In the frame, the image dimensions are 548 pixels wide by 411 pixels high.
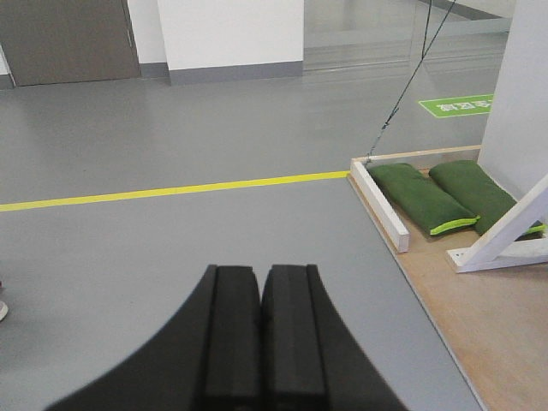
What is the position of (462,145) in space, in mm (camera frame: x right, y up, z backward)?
(975, 203, -2072)

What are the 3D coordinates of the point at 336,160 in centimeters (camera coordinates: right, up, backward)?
(34.7, 12.3, -198.6)

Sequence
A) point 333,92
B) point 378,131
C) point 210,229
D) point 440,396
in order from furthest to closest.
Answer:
point 333,92 → point 378,131 → point 210,229 → point 440,396

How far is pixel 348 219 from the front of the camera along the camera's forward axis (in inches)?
62.70

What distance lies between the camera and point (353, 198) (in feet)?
5.61

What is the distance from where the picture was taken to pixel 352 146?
82.26 inches

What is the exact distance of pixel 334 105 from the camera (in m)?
2.54

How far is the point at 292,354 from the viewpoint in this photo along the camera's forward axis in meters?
0.09

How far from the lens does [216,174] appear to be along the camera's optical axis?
75.96 inches

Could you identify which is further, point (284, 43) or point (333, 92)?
point (284, 43)

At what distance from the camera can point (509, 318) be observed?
1159 mm

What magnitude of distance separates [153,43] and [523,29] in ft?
7.81

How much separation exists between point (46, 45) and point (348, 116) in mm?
2195

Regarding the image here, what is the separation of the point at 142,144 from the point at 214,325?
223.4 centimetres

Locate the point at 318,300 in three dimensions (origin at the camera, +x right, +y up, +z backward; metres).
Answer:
(0.015, -0.031, -0.117)

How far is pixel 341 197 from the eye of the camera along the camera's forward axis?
67.70 inches

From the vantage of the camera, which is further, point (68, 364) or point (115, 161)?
point (115, 161)

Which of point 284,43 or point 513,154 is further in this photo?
point 284,43

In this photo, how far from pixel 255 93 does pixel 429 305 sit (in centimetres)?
190.8

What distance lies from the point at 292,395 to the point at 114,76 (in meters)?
3.38

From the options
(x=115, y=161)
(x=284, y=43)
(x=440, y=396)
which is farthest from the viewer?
(x=284, y=43)

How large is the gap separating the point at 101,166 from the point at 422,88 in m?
2.00

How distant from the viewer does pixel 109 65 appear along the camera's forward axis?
3.12 metres
